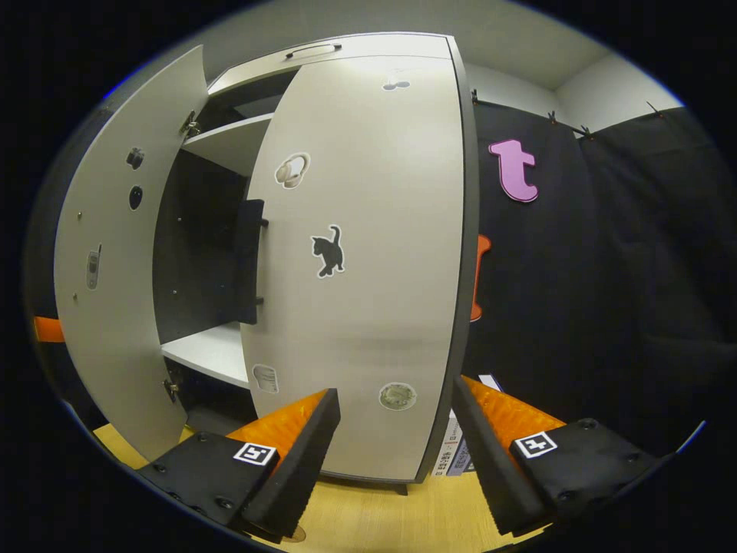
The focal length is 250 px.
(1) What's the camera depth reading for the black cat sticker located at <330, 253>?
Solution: About 24.8 centimetres
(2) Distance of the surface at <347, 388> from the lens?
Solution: About 25.6 centimetres
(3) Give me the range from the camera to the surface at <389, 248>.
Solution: About 24.1 centimetres
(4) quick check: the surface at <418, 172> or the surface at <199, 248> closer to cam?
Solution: The surface at <418, 172>
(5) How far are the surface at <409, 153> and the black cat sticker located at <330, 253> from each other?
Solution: About 14.9 centimetres
